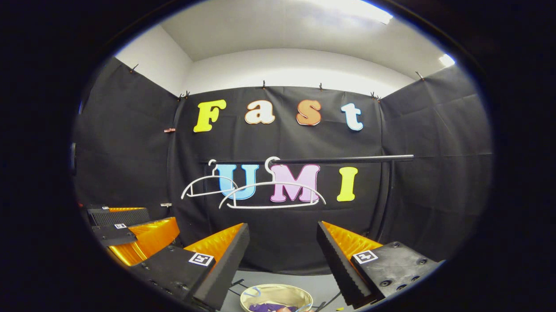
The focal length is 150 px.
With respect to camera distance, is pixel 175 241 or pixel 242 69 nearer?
pixel 175 241

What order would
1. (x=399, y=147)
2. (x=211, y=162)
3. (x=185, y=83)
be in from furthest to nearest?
1. (x=185, y=83)
2. (x=399, y=147)
3. (x=211, y=162)

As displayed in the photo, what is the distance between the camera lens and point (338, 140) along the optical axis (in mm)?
1000

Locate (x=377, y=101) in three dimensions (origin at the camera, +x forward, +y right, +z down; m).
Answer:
(1.026, 0.949, -0.602)

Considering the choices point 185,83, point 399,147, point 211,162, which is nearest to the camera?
point 211,162

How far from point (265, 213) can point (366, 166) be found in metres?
0.865

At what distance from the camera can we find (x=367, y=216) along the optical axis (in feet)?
2.954

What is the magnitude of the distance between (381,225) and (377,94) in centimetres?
153.4

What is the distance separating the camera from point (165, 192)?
2.914 ft

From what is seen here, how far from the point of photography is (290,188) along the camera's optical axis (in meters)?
0.933

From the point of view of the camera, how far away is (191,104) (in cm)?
103.6

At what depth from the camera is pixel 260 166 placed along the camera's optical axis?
3.219 feet

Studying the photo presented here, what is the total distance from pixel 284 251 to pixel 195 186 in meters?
0.921

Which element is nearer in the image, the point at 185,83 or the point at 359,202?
the point at 359,202

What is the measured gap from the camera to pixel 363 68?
1.251 m

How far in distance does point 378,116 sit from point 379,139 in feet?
0.846

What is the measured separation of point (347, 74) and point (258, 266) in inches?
94.72

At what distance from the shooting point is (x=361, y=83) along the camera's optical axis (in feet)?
3.960

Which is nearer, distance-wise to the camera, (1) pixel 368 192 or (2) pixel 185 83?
(1) pixel 368 192

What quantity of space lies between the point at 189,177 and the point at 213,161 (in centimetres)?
52.8

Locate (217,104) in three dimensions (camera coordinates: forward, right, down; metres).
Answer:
(1.043, -0.506, -0.495)

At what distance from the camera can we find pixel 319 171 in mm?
968

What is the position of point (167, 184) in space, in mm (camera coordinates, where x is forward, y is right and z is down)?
(916, -945, 268)
